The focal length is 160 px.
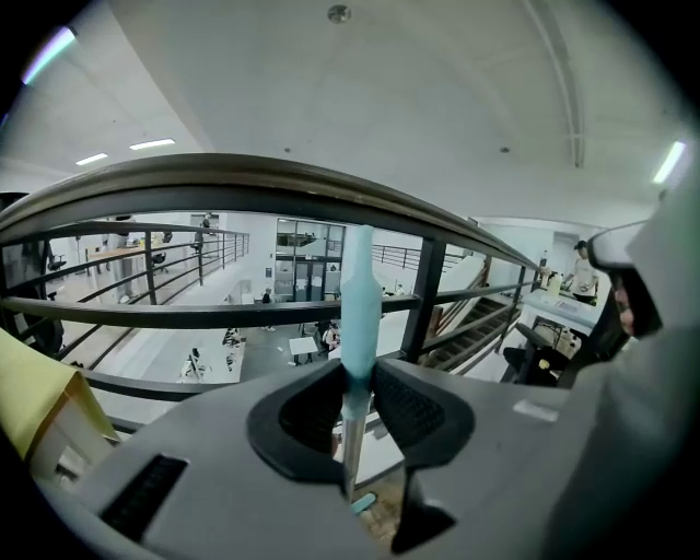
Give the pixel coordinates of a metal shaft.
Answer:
[350, 443]

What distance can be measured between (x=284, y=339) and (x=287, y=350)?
551 millimetres

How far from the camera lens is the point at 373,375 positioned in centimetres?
10.1

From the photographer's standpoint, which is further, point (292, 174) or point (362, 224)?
point (362, 224)

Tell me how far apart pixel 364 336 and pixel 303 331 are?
6.049 m

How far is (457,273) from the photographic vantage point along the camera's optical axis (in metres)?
3.465

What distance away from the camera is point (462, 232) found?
40.4cm

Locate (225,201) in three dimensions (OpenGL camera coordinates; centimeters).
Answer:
(-17.1, 10.5, -17.8)

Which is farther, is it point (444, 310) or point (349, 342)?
point (444, 310)

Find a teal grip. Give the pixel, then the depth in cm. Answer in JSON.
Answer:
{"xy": [359, 294], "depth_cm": 9.1}

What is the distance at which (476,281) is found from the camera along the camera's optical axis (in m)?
3.744

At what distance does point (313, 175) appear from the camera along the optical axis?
214 mm

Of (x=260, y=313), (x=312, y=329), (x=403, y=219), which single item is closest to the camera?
(x=260, y=313)

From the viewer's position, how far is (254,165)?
17.6 cm

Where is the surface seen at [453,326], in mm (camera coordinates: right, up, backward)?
(2373, -1122, -3517)

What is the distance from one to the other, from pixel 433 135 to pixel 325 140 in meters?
2.362

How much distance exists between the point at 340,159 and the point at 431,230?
4.717 meters

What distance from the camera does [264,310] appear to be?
0.249 meters

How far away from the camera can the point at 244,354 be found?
436.4cm
